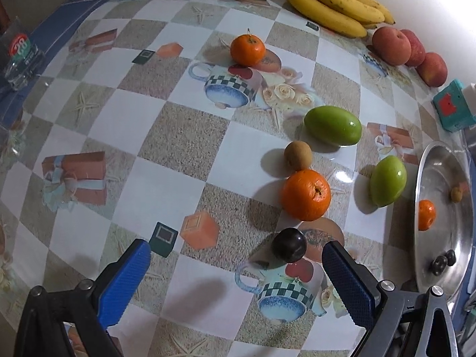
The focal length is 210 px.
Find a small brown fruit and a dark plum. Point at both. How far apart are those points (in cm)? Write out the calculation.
Small brown fruit: pixel (296, 155), depth: about 16.0 cm
Dark plum: pixel (288, 244), depth: about 14.5 cm
Gap across the image: about 6.9 cm
Depth gap = 16.0 - 14.5 = 1.5 cm
Straight-line distance = sqrt(gap across the image^2 + depth gap^2) = sqrt(6.9^2 + 1.5^2) = 7.1 cm
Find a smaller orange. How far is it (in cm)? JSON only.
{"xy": [248, 49], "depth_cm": 17.8}
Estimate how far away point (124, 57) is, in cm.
19.5
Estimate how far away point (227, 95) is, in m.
0.193
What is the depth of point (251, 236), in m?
0.164
